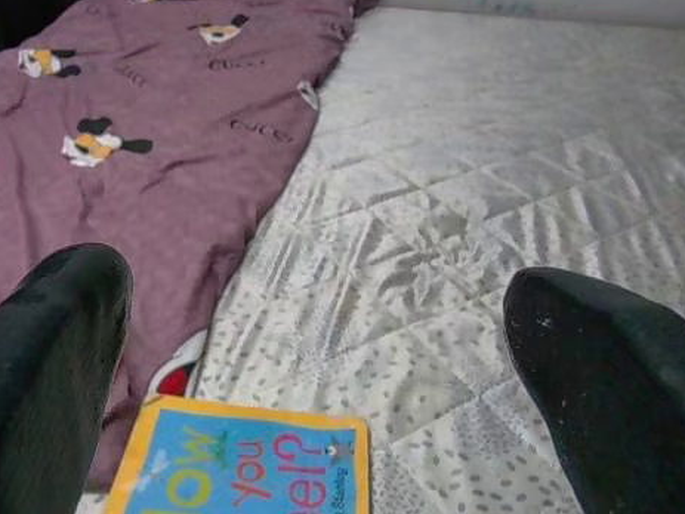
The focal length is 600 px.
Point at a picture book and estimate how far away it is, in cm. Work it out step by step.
Position in the image: (233, 508)
Edge pixels: (111, 496), (369, 496)
Size in pixels = 369 - 111 = 258 px
Real size ≈ 19.1 cm
Depth = focal length · real size / size in pixels = 600 · 19.1 / 258 = 44.4 cm
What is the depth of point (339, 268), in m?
0.666
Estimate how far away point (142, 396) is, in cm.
51.4
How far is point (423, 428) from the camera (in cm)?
50.2
